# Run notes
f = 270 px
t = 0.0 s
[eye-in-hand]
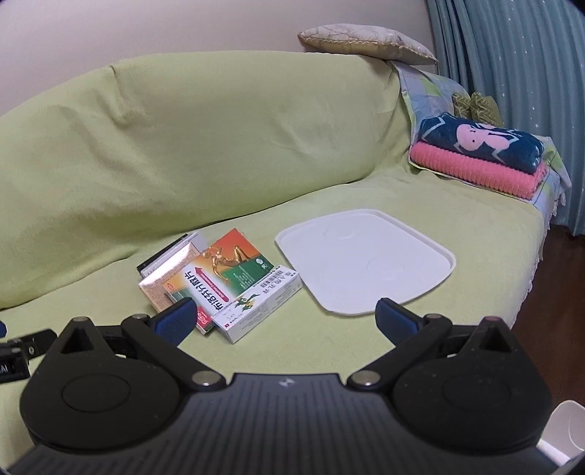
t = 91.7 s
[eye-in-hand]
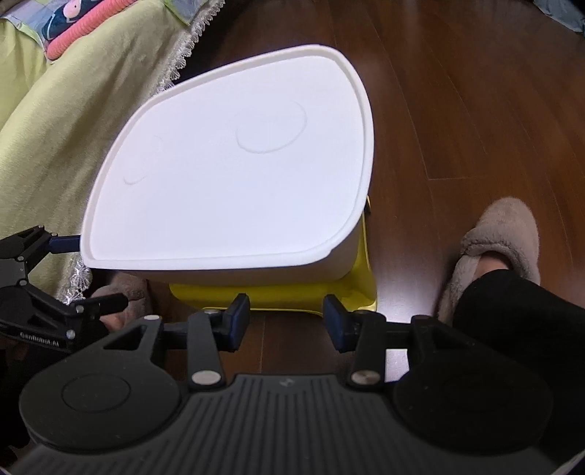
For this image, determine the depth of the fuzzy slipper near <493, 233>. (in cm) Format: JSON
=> {"result_cm": 25.2}
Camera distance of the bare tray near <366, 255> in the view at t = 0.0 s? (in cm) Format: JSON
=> {"result_cm": 39.3}
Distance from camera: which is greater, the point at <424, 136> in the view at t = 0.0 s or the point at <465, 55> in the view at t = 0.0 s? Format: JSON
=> {"result": "point at <465, 55> in the view at t = 0.0 s"}
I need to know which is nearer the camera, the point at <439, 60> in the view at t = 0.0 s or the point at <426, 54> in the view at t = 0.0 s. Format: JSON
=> {"result": "point at <426, 54> in the view at t = 0.0 s"}
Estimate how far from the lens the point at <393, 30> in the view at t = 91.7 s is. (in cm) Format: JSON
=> {"result_cm": 67.9}
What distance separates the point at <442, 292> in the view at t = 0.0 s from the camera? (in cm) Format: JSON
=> {"result_cm": 30.2}
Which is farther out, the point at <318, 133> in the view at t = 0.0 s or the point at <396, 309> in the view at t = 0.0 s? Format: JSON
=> {"result": "point at <318, 133> in the view at t = 0.0 s"}
